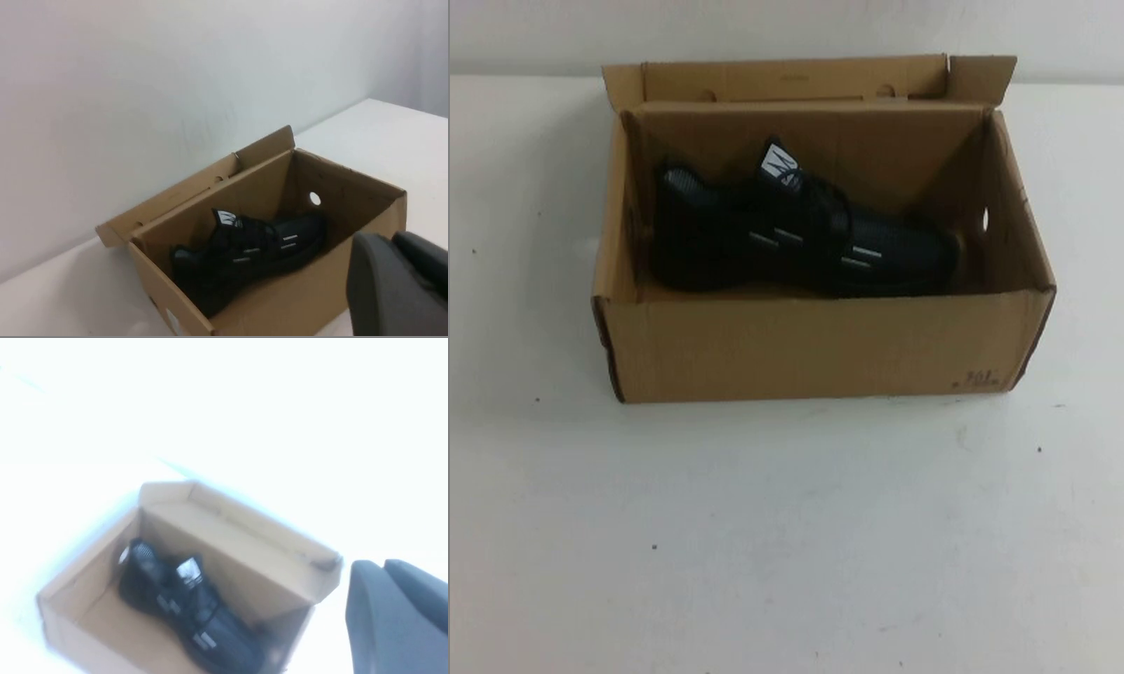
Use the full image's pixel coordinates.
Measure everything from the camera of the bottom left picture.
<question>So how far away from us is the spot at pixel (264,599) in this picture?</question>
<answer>approximately 66.1 centimeters</answer>
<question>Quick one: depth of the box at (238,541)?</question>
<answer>approximately 72.5 centimeters</answer>
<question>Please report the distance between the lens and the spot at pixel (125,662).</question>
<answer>approximately 51.0 centimeters</answer>
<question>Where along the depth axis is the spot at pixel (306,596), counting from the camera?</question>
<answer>approximately 62.2 centimeters</answer>
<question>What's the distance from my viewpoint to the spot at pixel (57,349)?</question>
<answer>approximately 97.6 centimeters</answer>
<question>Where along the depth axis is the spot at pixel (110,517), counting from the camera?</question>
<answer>approximately 83.6 centimeters</answer>
